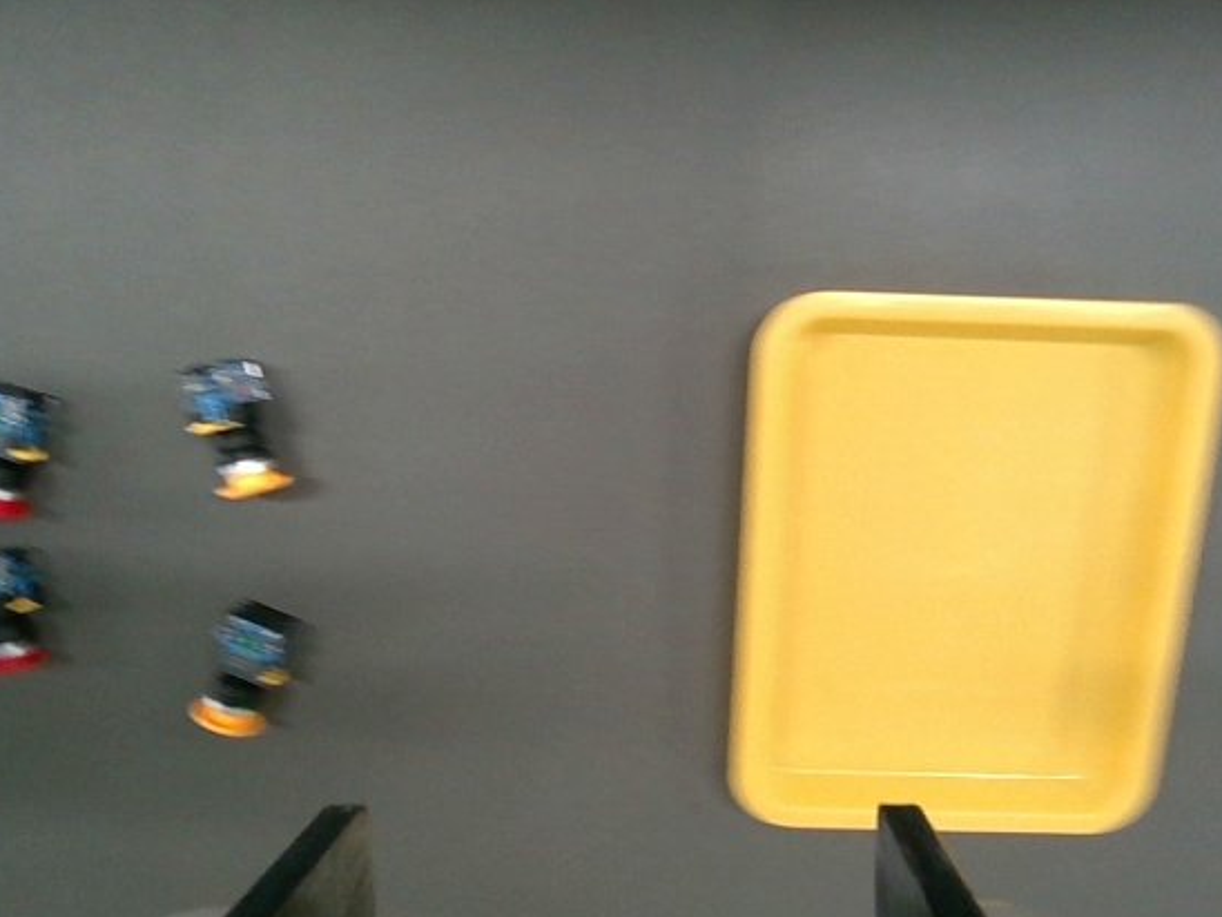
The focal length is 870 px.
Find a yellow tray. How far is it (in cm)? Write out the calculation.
Location: (982, 471)
Edge pixels: (963, 828), (993, 300)
Size in pixels = √((993 − 963)² + (828 − 300)²) = 529 px
Real size ≈ 33.4 cm
Distance from the camera = focal length × real size / size in pixels = 870 × 33.4 / 529 = 54.9 cm
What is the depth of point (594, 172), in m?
0.490
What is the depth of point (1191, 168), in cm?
48.5
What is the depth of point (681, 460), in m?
0.527
